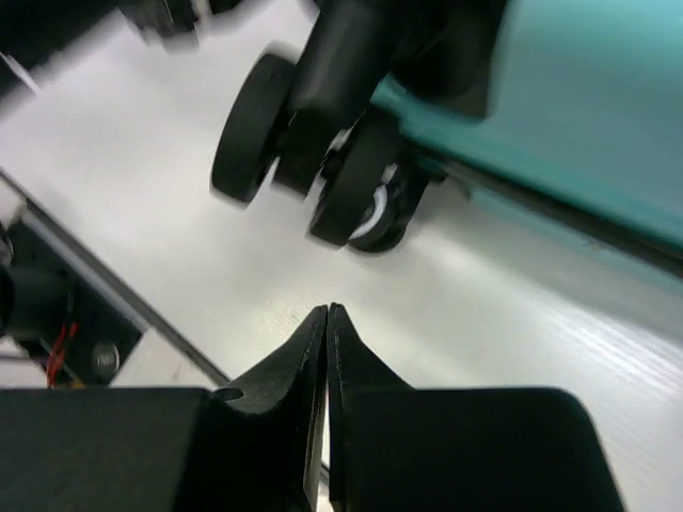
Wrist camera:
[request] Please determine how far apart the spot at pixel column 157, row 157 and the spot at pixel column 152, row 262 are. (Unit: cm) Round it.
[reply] 10
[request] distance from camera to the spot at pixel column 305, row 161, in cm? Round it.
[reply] 15
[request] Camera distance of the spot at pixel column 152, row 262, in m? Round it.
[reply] 0.37
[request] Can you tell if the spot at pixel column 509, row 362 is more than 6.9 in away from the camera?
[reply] Yes
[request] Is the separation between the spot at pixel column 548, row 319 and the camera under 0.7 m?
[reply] Yes
